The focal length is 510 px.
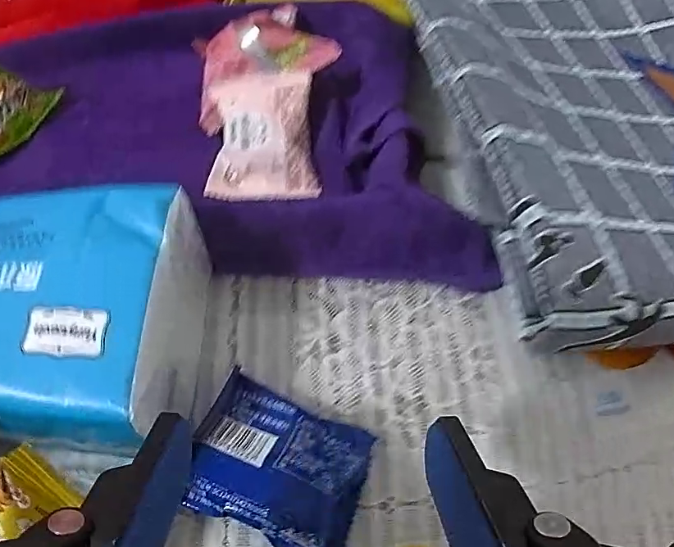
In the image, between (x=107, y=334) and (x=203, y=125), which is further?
(x=203, y=125)

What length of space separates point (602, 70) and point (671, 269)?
0.165 metres

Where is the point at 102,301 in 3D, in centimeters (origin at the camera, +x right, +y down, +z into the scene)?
(-6.7, 0.8, 13.4)

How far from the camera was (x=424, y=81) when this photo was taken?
301mm

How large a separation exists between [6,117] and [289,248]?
0.719 feet

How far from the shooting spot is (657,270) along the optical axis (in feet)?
0.577

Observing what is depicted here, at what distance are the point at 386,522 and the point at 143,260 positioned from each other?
0.375ft

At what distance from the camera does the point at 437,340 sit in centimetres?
19.5

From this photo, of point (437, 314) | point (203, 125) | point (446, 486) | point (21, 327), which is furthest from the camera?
point (203, 125)

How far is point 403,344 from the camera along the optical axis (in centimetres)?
19.3

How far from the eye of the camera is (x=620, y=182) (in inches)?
8.28

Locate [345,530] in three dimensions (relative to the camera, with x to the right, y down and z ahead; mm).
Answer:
(4, 80, 144)

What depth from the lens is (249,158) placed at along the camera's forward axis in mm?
234

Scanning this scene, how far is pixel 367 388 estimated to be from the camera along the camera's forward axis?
182mm

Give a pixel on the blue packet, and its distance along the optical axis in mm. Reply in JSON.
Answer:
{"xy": [282, 479], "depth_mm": 145}

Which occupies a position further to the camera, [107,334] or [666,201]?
[666,201]

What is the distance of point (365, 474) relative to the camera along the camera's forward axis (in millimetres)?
158

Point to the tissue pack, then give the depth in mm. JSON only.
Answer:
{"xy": [9, 313], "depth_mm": 130}

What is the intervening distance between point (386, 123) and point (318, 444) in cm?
13.9
